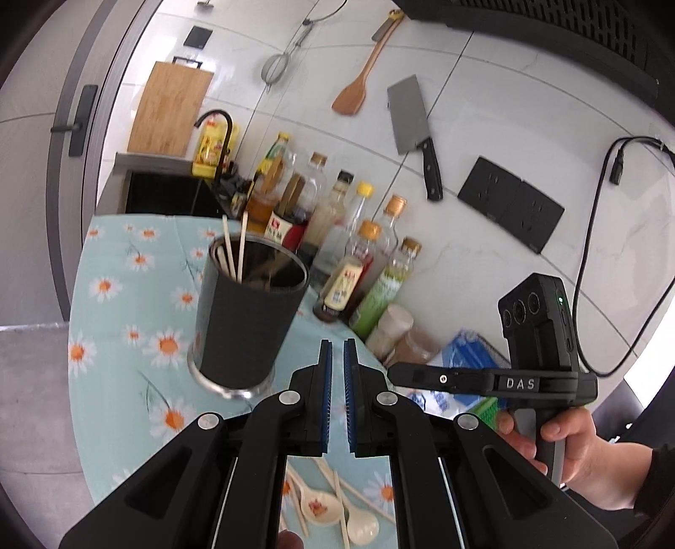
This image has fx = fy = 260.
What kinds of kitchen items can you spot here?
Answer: Bottles, spoons, a cleaver, a spatula, a whisk, a cutting board and a dark container.
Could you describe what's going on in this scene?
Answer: A black two-jawed gripper reaches over a table in a kitchen, with a dark container and some spoons in front of it. A row of bottles stands near a tiled wall where utensils hang. On the right, a hand holds another black device.
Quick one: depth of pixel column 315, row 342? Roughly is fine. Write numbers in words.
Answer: Four hundred thirty-one millimetres
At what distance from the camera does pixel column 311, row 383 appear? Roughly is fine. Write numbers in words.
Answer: Ninety millimetres
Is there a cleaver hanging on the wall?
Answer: Yes, it has a black handle.
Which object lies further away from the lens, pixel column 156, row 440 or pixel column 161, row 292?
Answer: Pixel column 161, row 292
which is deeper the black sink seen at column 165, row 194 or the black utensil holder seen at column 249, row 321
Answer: The black sink
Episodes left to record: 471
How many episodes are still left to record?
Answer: There are 471 episodes left to record.
